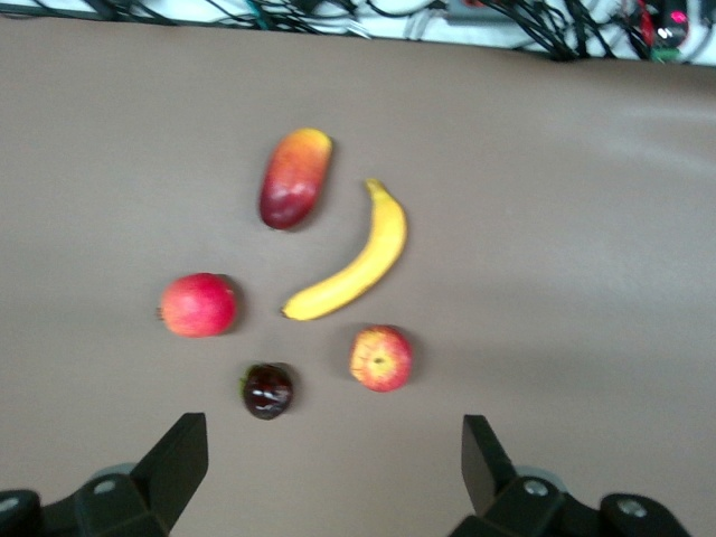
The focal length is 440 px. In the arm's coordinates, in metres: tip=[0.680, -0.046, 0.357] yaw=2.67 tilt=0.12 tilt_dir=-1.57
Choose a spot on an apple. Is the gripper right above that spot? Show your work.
Apple: pixel (382, 352)
Where the gripper would land: (368, 335)
Error right in the image ≈ 0.014 m
Error up in the image ≈ -0.019 m
Image right, in the arm's axes = (cos(yaw), sin(yaw)) = (cos(2.67), sin(2.67)) = (-0.891, 0.454)
Image up, in the arm's axes = (-sin(yaw), cos(yaw)) = (-0.454, -0.891)
Move = error right · image right + error up · image up = 0.014 · (-0.891, 0.454) + (-0.019) · (-0.454, -0.891) = (-0.004, 0.023) m
Target = tip + move = (0.680, -0.046) + (-0.004, 0.023) = (0.676, -0.023) m
Length of the move = √((-0.004)² + 0.023²) = 0.023 m
Lined up (within 0.02 m)? 0.023 ≥ 0.02, so no
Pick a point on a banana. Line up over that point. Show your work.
Banana: pixel (339, 290)
Where the gripper would land: (368, 335)
Error right in the image ≈ -0.033 m
Error up in the image ≈ 0.048 m
Image right, in the arm's axes = (cos(yaw), sin(yaw)) = (cos(2.67), sin(2.67)) = (-0.891, 0.454)
Image up, in the arm's axes = (-sin(yaw), cos(yaw)) = (-0.454, -0.891)
Move = error right · image right + error up · image up = -0.033 · (-0.891, 0.454) + 0.048 · (-0.454, -0.891) = (0.008, -0.058) m
Target = tip + move = (0.680, -0.046) + (0.008, -0.058) = (0.688, -0.104) m
Length of the move = √(0.008² + (-0.058)²) = 0.059 m
Lined up before moving (within 0.02 m)? 0.059 ≥ 0.02, so no
